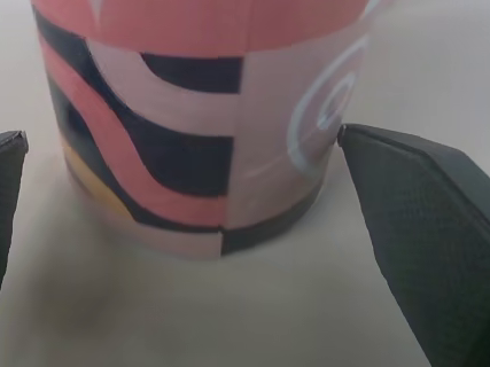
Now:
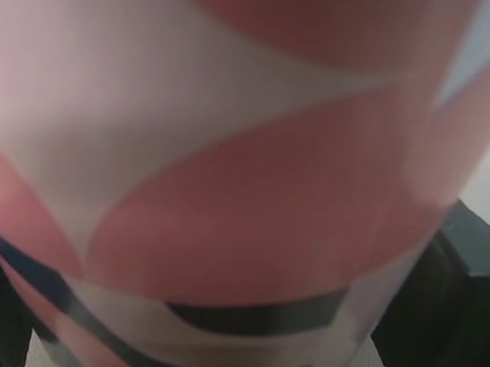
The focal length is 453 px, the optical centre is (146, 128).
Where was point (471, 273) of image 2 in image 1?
[391, 142]
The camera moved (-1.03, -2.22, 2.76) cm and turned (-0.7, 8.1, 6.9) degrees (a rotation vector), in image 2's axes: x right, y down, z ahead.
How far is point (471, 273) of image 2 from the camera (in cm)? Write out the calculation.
Match in image 1: (391, 142)
Lens distortion: too large to triangulate
Depth ≈ 5.8 cm
